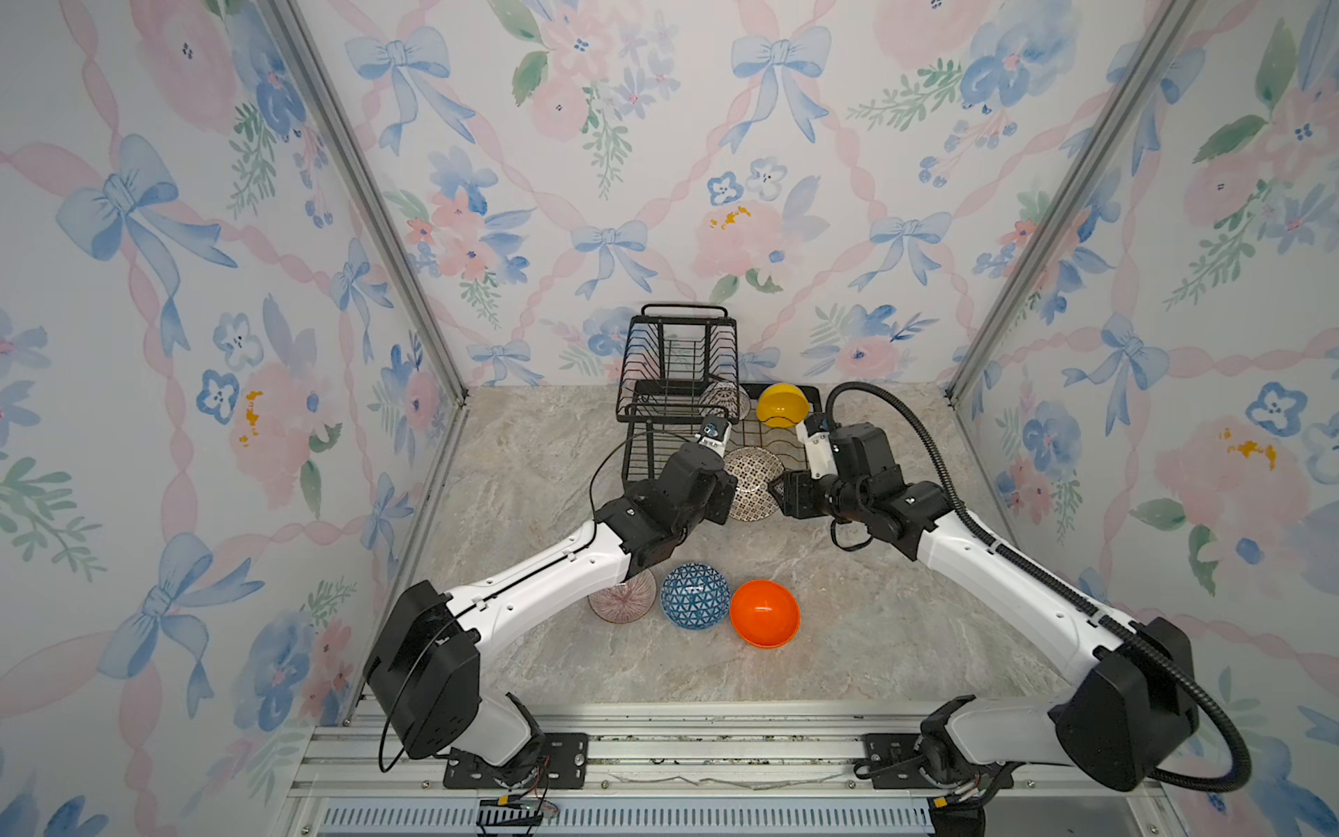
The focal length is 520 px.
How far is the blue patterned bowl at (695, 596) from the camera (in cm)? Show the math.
Opposite edges: (671, 620), (719, 572)
True span ≈ 11.5 cm
Span in the image = √((719 − 671)² + (620 − 572)²) = 68 px
Depth = focal length × true span ÷ span in the image = 520 × 11.5 ÷ 68 = 87.9 cm
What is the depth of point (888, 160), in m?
0.874
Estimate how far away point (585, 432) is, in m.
1.154
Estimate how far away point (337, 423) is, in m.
0.825
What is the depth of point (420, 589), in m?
0.451
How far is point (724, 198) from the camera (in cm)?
92.7
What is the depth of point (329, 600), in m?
0.806
